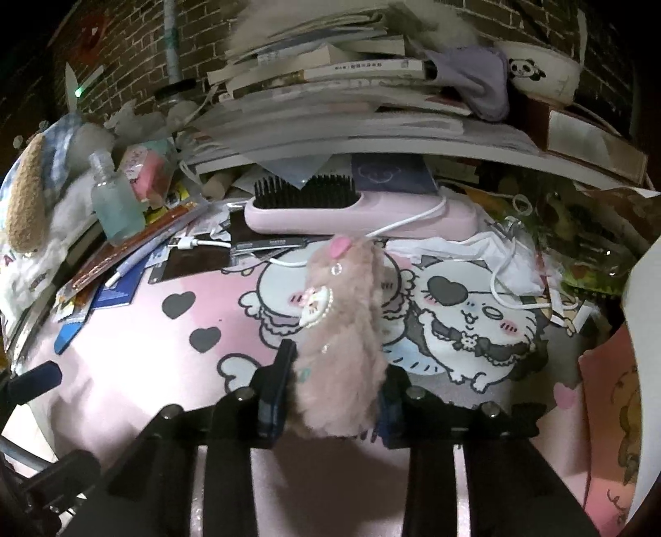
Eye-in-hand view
Question: Sweeping the gripper from the image's left edge toward its right edge, which object does it meet first, the bottle at (118, 209) or the plush toy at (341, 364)?
Answer: the bottle

Question: If the robot visits the bottle at (118, 209) first and then the plush toy, which way does it travel between them, right or left?
Answer: right

